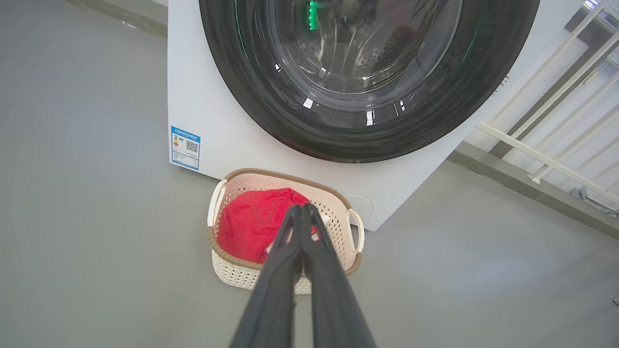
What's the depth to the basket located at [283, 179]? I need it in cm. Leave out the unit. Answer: 50.9
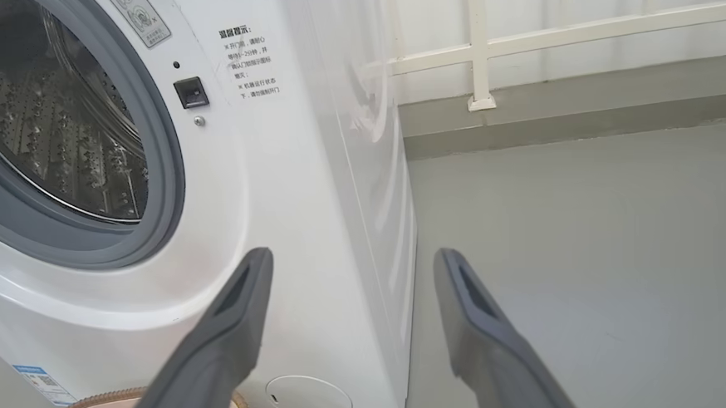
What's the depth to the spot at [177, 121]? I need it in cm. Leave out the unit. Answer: 30.6
